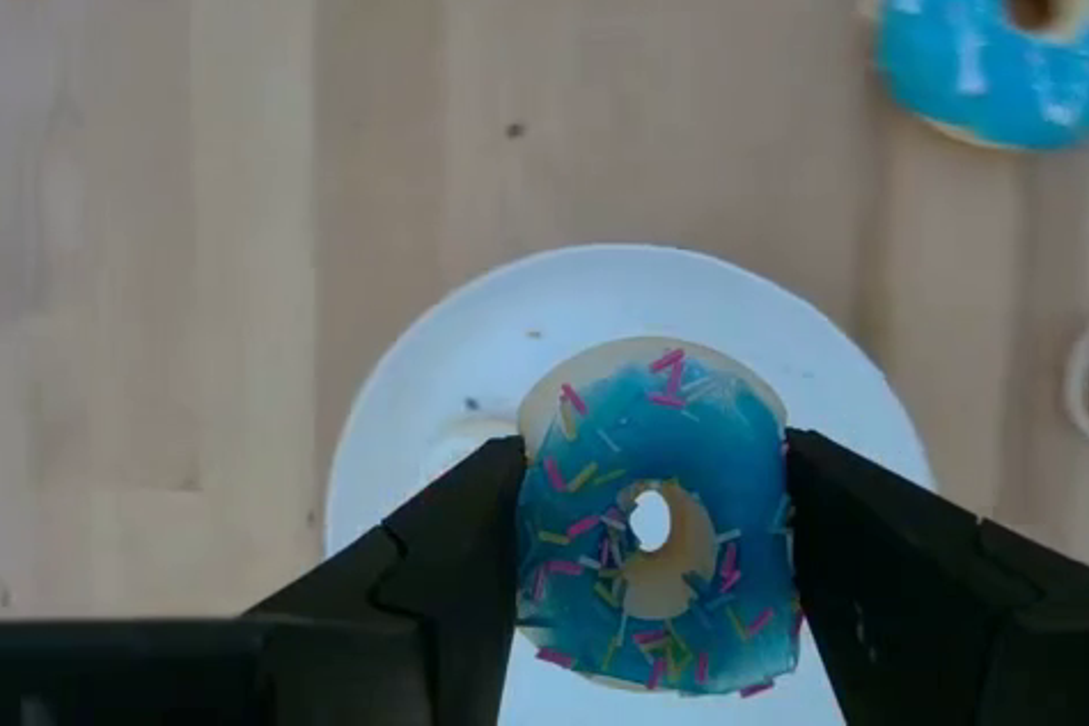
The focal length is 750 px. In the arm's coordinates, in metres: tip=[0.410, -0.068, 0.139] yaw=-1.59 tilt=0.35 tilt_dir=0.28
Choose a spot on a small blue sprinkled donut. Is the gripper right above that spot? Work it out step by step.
Small blue sprinkled donut: at (645, 525)
Going straight down, the gripper lands at: (645, 451)
Gap right in the image: about 0.000 m
Gap up in the image: about -0.005 m
Image right, in the arm's axes = (cos(yaw), sin(yaw)) = (cos(-1.59), sin(-1.59)) = (-0.019, -1.000)
Image up, in the arm's axes = (-sin(yaw), cos(yaw)) = (1.000, -0.019)
Move = gap right * image right + gap up * image up = 0.000 * (-0.019, -1.000) + (-0.005) * (1.000, -0.019) = (-0.005, 0.000) m
Target = tip + move = (0.410, -0.068) + (-0.005, 0.000) = (0.405, -0.068) m
Distance to move = sqrt((-0.005)^2 + 0.000^2) = 0.005 m
Lined up (within 0.02 m)? 0.005 < 0.02, so yes
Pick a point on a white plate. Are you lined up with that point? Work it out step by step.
White plate: at (523, 337)
Going straight down, the gripper lands at: (645, 451)
Gap right in the image: about -0.044 m
Gap up in the image: about 0.012 m
Image right, in the arm's axes = (cos(yaw), sin(yaw)) = (cos(-1.59), sin(-1.59)) = (-0.019, -1.000)
Image up, in the arm's axes = (-sin(yaw), cos(yaw)) = (1.000, -0.019)
Move = gap right * image right + gap up * image up = -0.044 * (-0.019, -1.000) + 0.012 * (1.000, -0.019) = (0.013, 0.044) m
Target = tip + move = (0.410, -0.068) + (0.013, 0.044) = (0.423, -0.024) m
Distance to move = sqrt(0.013^2 + 0.044^2) = 0.046 m
Lined up (within 0.02 m)? 0.046 >= 0.02, so no
